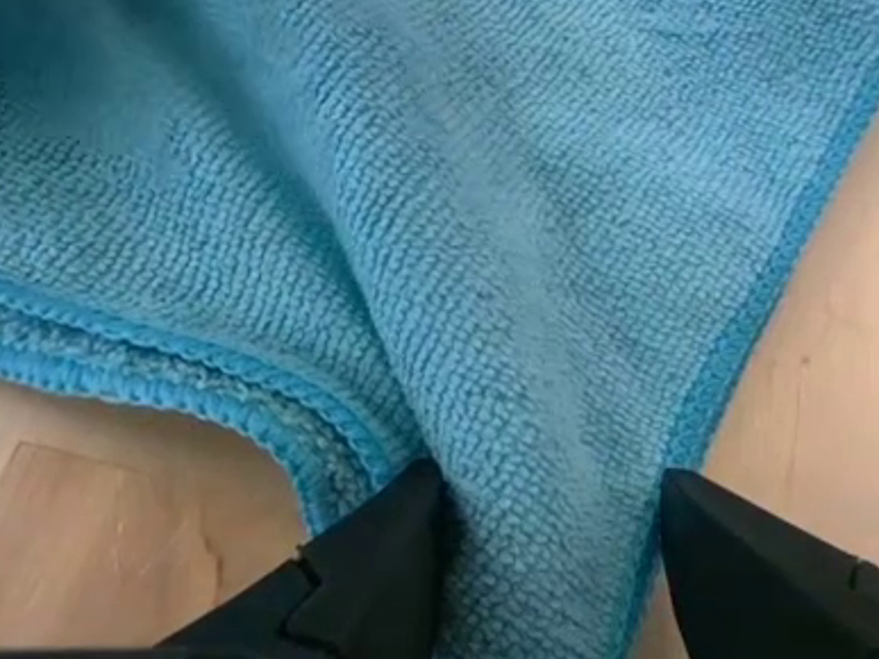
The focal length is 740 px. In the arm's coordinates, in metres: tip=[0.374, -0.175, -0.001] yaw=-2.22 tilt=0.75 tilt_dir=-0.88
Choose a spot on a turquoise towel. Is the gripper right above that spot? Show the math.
Turquoise towel: at (375, 205)
Going straight down, the gripper lands at: (553, 499)
Error right in the picture ≈ -0.029 m
Error up in the picture ≈ 0.038 m
Picture right, in the arm's axes = (cos(yaw), sin(yaw)) = (cos(-2.22), sin(-2.22)) = (-0.605, -0.797)
Picture up, in the arm's axes = (-sin(yaw), cos(yaw)) = (0.797, -0.605)
Move = error right * picture right + error up * picture up = -0.029 * (-0.605, -0.797) + 0.038 * (0.797, -0.605) = (0.048, 0.000) m
Target = tip + move = (0.374, -0.175) + (0.048, 0.000) = (0.422, -0.175) m
Distance to move = sqrt(0.048^2 + 0.000^2) = 0.048 m
Lined up (within 0.02 m)? 0.048 >= 0.02, so no
